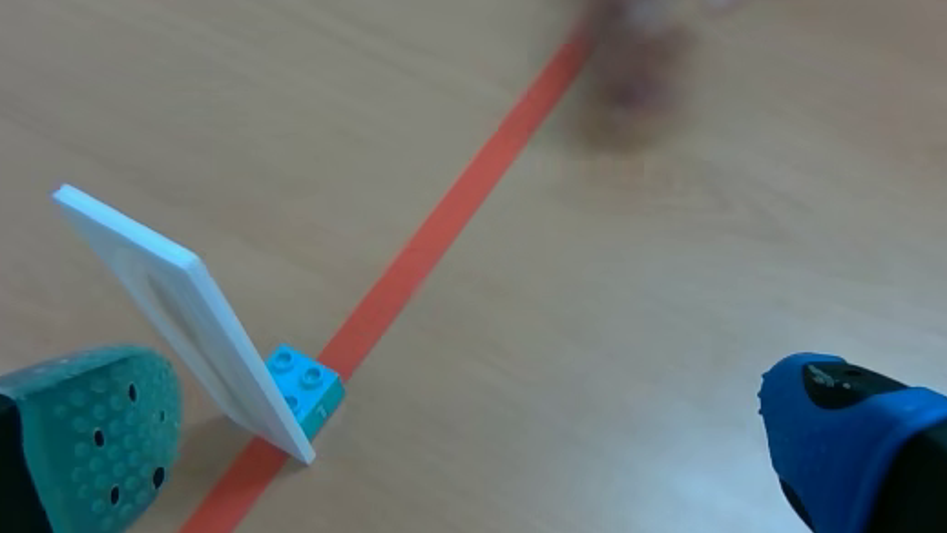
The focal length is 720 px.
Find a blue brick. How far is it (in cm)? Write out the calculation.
Pixel: (314, 391)
Opposite edges: (287, 346), (329, 417)
Size in the image = sqrt((329 - 287)^2 + (417 - 346)^2) = 82 px
True size: about 3.8 cm
Distance = focal length * true size / size in the image = 720 * 3.8 / 82 = 33.4 cm
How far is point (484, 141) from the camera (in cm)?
41.6
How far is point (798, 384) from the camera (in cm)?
10.1
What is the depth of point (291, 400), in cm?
31.6
